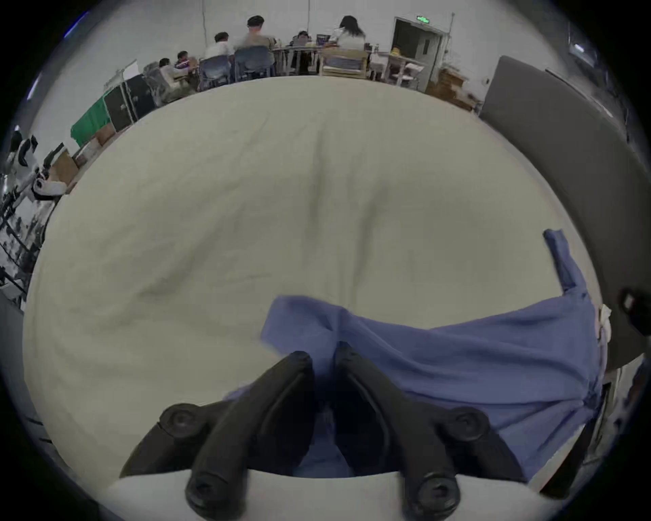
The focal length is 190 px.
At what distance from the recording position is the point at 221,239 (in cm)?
15.2

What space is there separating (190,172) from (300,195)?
16.9 centimetres

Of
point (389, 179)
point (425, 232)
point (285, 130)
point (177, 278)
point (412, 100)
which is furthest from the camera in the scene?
point (412, 100)

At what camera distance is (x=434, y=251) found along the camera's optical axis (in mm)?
161

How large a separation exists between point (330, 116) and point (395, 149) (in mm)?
152

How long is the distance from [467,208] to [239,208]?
0.859 feet

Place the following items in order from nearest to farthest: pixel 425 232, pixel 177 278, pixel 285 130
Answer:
1. pixel 177 278
2. pixel 425 232
3. pixel 285 130

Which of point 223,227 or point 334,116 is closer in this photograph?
point 223,227

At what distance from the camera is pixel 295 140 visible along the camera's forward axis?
23.8 cm

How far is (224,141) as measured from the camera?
244 millimetres

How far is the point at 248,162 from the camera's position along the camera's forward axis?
0.686 feet

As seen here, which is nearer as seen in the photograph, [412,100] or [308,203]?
[308,203]

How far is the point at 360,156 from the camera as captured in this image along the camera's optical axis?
0.735 ft

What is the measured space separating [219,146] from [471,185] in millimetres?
393

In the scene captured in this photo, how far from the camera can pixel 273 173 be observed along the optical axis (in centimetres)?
19.7

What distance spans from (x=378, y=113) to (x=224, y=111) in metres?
0.37

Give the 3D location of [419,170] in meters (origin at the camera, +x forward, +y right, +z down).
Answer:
(0.221, 0.125, -0.123)

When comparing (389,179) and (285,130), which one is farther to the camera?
(285,130)

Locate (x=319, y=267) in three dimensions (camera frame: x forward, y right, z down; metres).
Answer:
(0.147, -0.005, 0.004)

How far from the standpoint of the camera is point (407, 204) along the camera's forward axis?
0.18 metres

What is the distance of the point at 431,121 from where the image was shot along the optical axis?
1.165 ft

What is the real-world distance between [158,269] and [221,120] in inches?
14.00

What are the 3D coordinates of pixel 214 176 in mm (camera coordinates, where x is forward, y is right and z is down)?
(195, -136, -103)
